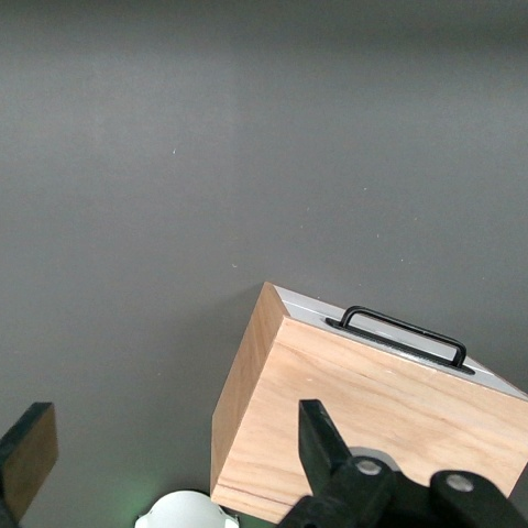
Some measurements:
need to line the fingers up with the box at (x=377, y=424), which way, left or right?
It's right for the box at (x=377, y=424).

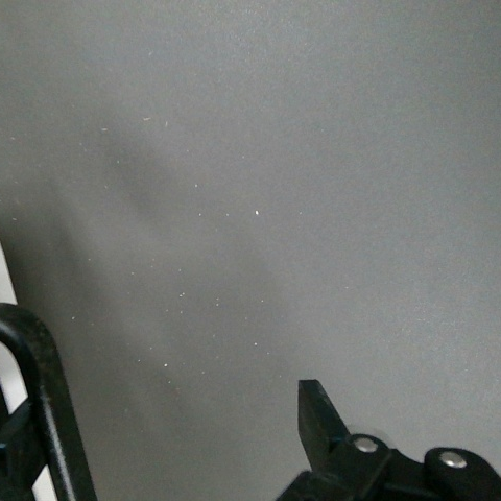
need to line the fingers up with the handle at (x=43, y=387), which way, left or right?
It's left for the handle at (x=43, y=387).

